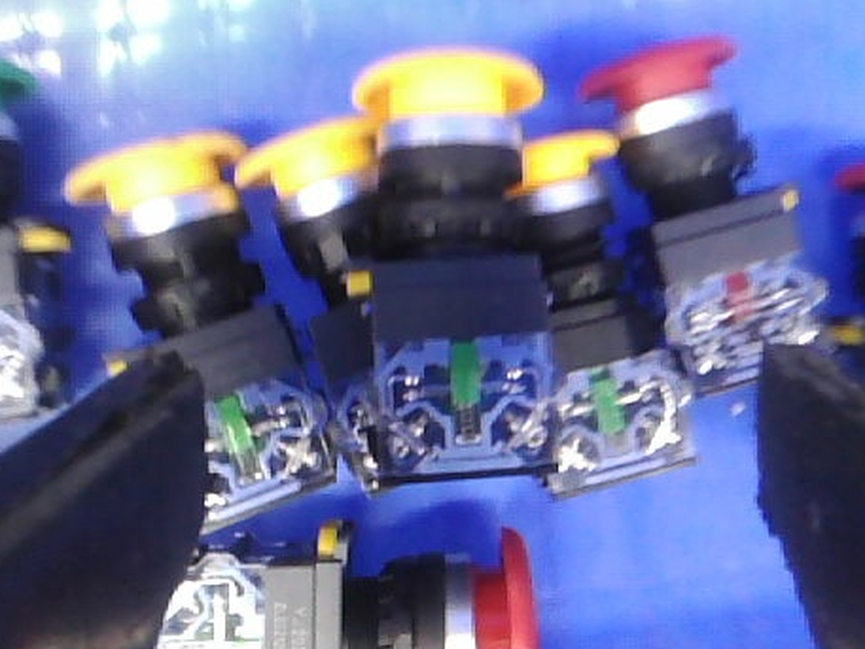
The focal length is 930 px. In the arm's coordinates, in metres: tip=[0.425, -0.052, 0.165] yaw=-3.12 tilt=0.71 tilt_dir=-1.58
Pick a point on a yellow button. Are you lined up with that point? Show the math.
Yellow button: pixel (440, 80)
Going straight down, the gripper lands at: (450, 487)
Offset right in the picture ≈ -0.005 m
Offset up in the picture ≈ 0.074 m
Picture right, in the arm's axes = (cos(yaw), sin(yaw)) = (cos(-3.12), sin(-3.12)) = (-1.000, -0.022)
Picture up, in the arm's axes = (-sin(yaw), cos(yaw)) = (0.022, -1.000)
Move = offset right × picture right + offset up × picture up = -0.005 × (-1.000, -0.022) + 0.074 × (0.022, -1.000) = (0.007, -0.074) m
Target = tip + move = (0.425, -0.052) + (0.007, -0.074) = (0.432, -0.126) m
Length of the move = √(0.007² + (-0.074)²) = 0.074 m
Lined up (within 0.02 m)? 0.074 ≥ 0.02, so no
